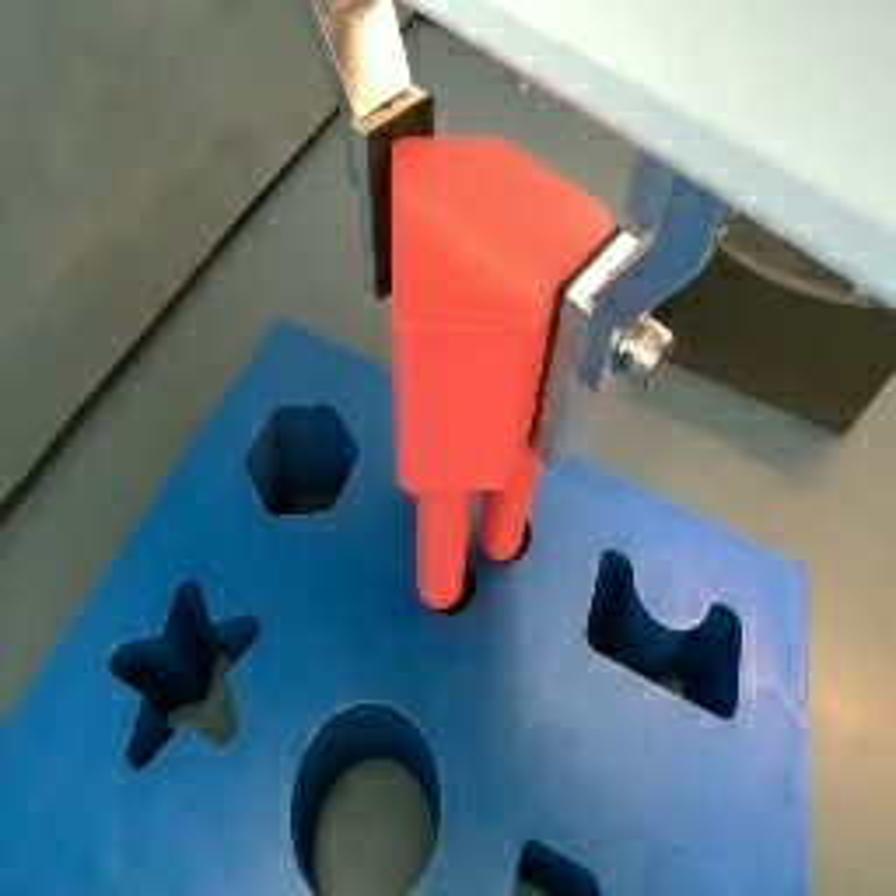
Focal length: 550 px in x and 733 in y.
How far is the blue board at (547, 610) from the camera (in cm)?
18.8
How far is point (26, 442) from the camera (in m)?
0.257
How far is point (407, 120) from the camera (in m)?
0.140
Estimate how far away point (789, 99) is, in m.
0.063
